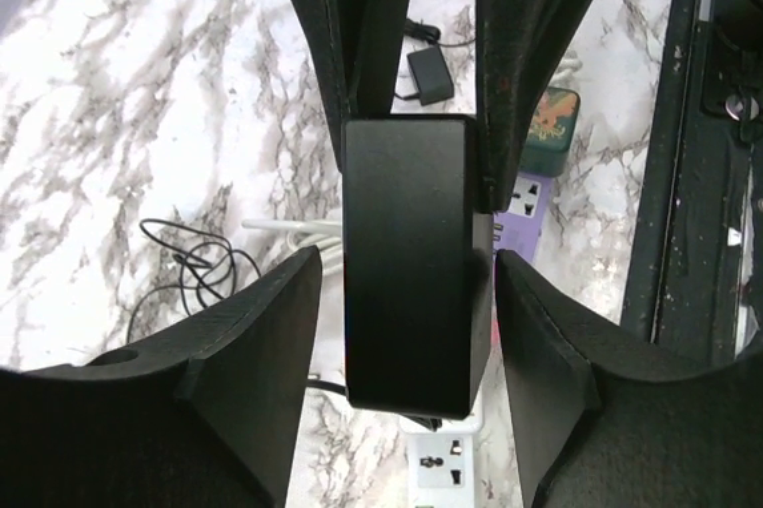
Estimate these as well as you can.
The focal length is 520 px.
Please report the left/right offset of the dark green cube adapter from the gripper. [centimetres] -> right by 10
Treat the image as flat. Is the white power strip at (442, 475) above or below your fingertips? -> below
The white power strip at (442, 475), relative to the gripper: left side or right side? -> right
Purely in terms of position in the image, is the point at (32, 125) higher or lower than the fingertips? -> higher
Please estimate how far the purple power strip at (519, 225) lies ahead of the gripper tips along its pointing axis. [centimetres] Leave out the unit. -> 18
